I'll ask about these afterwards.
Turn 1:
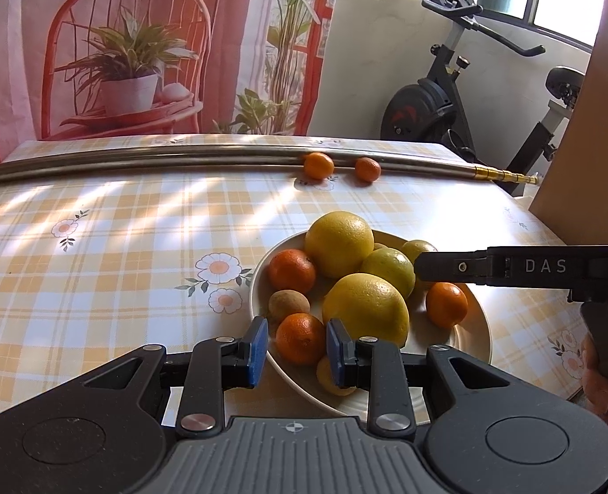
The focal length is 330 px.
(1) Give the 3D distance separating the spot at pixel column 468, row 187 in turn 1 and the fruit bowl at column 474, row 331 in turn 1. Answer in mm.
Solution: Around 364 millimeters, point to point.
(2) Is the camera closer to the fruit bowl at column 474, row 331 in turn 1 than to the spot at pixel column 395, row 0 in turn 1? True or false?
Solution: true
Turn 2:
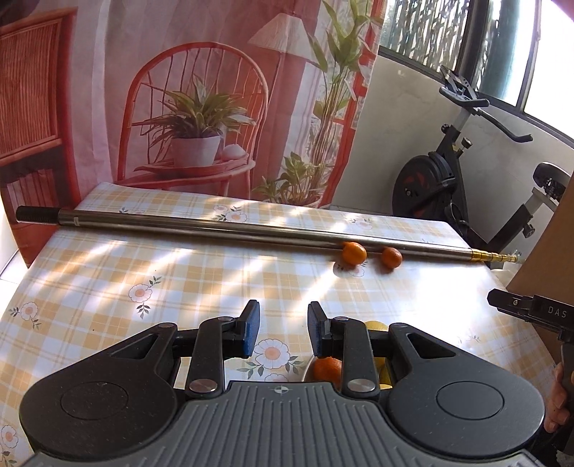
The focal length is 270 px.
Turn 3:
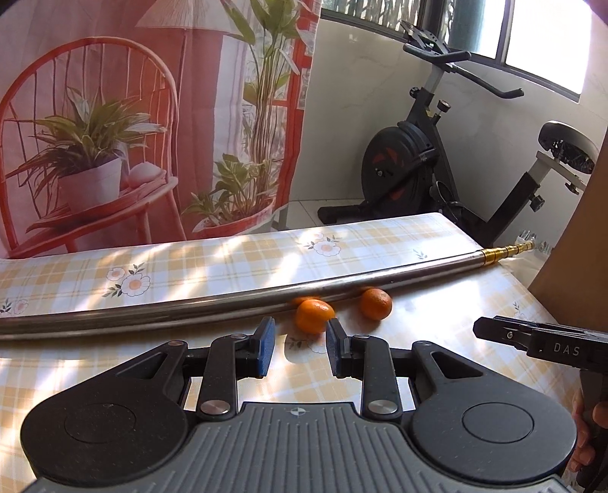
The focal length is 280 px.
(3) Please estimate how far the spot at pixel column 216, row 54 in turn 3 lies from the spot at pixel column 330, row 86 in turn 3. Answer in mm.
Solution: I get 825 millimeters.
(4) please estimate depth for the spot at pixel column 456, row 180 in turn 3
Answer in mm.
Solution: The depth is 1129 millimeters.
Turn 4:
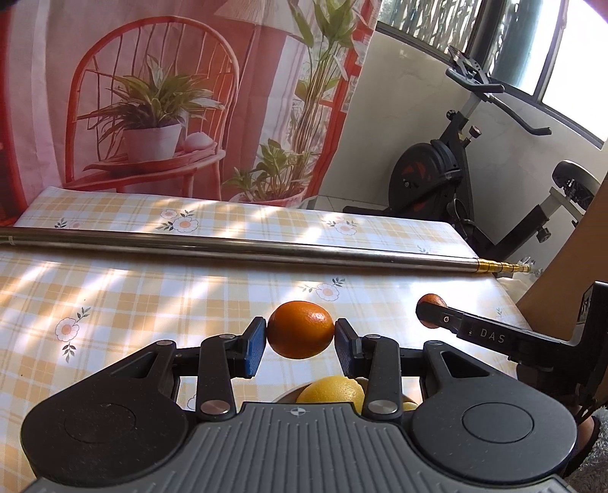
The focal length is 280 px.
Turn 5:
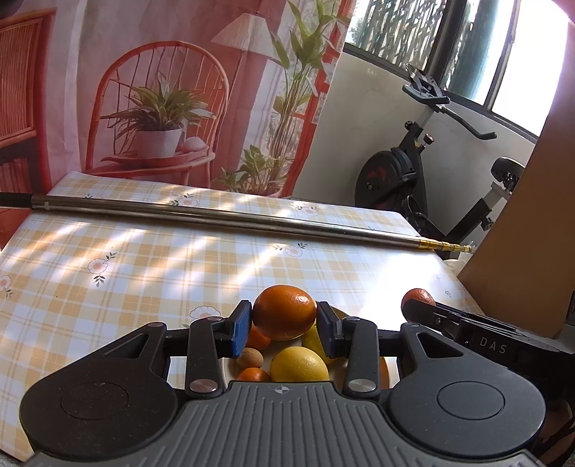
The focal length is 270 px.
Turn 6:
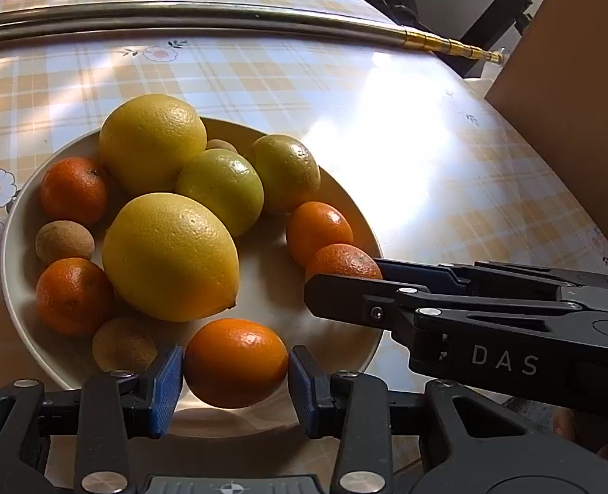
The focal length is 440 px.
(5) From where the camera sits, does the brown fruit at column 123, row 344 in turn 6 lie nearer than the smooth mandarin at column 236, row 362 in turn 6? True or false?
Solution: false
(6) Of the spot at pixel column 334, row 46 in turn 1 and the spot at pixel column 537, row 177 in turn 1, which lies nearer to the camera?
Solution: the spot at pixel column 537, row 177 in turn 1
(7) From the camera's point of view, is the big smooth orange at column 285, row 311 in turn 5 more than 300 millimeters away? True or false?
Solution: false
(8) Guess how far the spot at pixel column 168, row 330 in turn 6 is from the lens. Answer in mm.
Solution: Approximately 183 millimeters.
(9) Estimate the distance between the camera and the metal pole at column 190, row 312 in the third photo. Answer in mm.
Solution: The depth is 259 millimeters.
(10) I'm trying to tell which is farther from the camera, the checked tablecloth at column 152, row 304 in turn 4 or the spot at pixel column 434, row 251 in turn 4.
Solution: The spot at pixel column 434, row 251 in turn 4 is more distant.
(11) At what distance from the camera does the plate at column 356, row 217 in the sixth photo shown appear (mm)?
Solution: 254 millimeters.
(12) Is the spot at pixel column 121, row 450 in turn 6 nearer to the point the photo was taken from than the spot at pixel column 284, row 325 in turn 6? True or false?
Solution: true
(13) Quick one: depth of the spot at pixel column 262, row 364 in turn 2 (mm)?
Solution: About 263 millimeters.
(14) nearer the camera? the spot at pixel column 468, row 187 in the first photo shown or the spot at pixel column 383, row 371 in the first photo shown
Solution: That would be the spot at pixel column 383, row 371 in the first photo shown.
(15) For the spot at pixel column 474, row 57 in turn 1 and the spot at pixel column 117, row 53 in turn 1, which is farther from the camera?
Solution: Farther: the spot at pixel column 474, row 57 in turn 1
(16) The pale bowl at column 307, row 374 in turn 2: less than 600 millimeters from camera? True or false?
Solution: true
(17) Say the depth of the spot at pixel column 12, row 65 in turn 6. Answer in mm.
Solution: It's 279 millimeters away.
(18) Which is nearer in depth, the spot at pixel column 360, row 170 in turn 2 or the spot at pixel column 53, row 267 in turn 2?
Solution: the spot at pixel column 53, row 267 in turn 2
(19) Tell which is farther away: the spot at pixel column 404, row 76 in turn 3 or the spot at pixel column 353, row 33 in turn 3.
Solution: The spot at pixel column 404, row 76 in turn 3 is further away.
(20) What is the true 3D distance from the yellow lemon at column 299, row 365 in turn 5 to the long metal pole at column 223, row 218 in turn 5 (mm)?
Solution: They're about 294 millimeters apart.
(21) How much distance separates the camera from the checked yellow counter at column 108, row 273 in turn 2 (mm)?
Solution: Maybe 307 millimeters.
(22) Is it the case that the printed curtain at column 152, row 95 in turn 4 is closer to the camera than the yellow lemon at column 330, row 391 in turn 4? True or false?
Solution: false
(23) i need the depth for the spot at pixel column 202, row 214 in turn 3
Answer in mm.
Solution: I'd estimate 751 millimeters.
